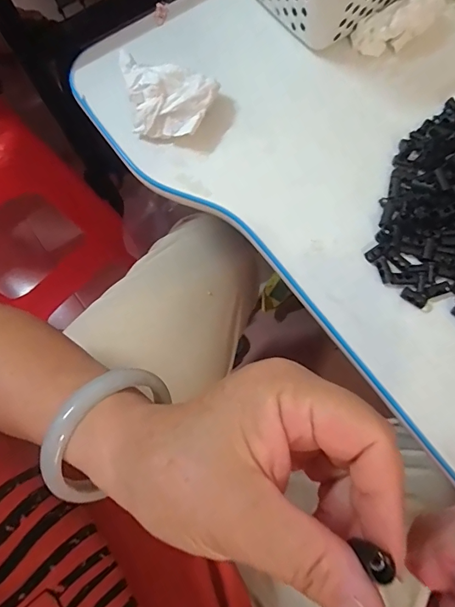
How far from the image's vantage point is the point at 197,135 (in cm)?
32.6

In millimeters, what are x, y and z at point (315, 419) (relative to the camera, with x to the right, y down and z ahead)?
(31, 39, 141)

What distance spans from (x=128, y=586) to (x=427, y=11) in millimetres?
486

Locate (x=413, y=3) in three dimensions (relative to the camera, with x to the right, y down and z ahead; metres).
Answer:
(0.162, -0.263, 0.323)

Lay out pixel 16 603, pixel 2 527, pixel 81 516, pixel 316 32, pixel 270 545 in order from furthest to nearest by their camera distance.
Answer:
pixel 316 32 → pixel 81 516 → pixel 2 527 → pixel 16 603 → pixel 270 545

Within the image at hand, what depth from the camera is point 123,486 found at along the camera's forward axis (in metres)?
0.161

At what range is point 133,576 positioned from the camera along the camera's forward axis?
0.826 ft

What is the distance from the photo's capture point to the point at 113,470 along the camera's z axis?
166 mm

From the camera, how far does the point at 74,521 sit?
25.4 cm

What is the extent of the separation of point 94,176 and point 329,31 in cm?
66.2

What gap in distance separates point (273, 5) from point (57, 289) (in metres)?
0.663

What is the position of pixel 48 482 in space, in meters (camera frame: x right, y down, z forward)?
(-0.083, 0.082, 0.195)

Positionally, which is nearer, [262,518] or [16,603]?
[262,518]

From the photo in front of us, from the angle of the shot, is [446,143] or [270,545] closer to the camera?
[270,545]

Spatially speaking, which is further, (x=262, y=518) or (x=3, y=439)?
(x=3, y=439)

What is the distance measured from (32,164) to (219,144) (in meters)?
0.351

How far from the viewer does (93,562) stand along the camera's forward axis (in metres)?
0.243

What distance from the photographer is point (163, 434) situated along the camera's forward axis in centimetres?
15.7

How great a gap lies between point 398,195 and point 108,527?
0.312m

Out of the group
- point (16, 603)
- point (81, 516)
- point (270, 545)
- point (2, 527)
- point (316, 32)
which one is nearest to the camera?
point (270, 545)

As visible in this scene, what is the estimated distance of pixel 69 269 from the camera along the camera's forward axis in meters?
0.823

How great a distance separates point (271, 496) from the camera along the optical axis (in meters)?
0.138

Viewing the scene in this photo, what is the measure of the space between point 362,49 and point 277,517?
0.376 m
